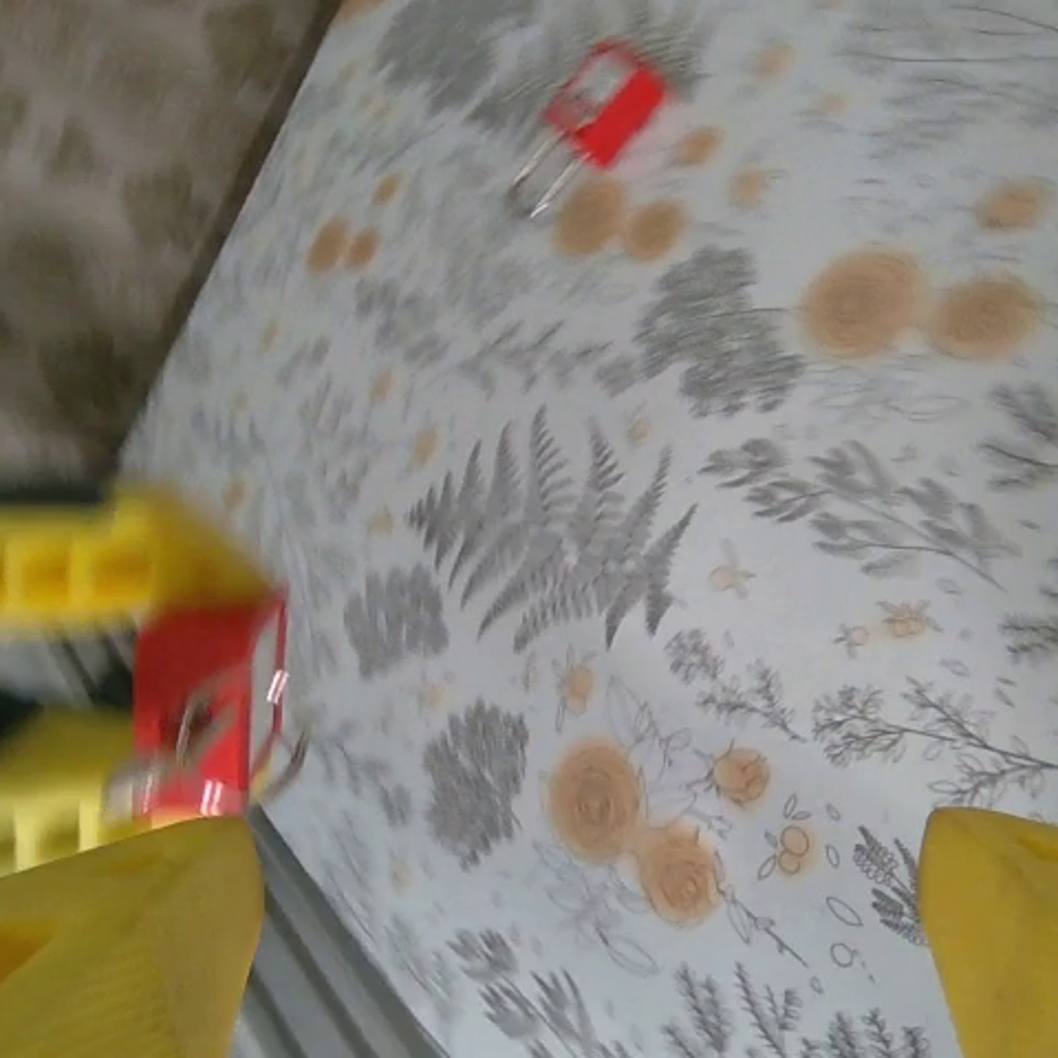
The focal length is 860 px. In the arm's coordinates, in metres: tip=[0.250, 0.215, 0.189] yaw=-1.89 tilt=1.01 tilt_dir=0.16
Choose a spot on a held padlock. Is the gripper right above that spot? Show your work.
Held padlock: at (210, 706)
Spot straight below the gripper: (983, 874)
Gap right in the picture ~ -0.093 m
Gap up in the picture ~ 0.030 m
Picture right, in the arm's axes = (cos(yaw), sin(yaw)) = (cos(-1.89), sin(-1.89)) = (-0.314, -0.949)
Picture up, in the arm's axes = (-sin(yaw), cos(yaw)) = (0.949, -0.314)
Move = gap right * picture right + gap up * picture up = -0.093 * (-0.314, -0.949) + 0.030 * (0.949, -0.314) = (0.058, 0.079) m
Goal = tip + move = (0.250, 0.215) + (0.058, 0.079) = (0.308, 0.294) m
Length of the move = sqrt(0.058**2 + 0.079**2) = 0.098 m
Lined up (within 0.02 m)? 0.098 >= 0.02, so no
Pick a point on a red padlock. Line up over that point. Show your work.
Red padlock: at (607, 100)
Spot straight below the gripper: (983, 874)
Gap right in the picture ~ -0.087 m
Gap up in the picture ~ 0.316 m
Picture right, in the arm's axes = (cos(yaw), sin(yaw)) = (cos(-1.89), sin(-1.89)) = (-0.314, -0.949)
Picture up, in the arm's axes = (-sin(yaw), cos(yaw)) = (0.949, -0.314)
Move = gap right * picture right + gap up * picture up = -0.087 * (-0.314, -0.949) + 0.316 * (0.949, -0.314) = (0.327, -0.017) m
Goal = tip + move = (0.250, 0.215) + (0.327, -0.017) = (0.577, 0.198) m
Length of the move = sqrt(0.327**2 + (-0.017)**2) = 0.327 m
Lined up before moving (within 0.02 m)? 0.327 >= 0.02, so no
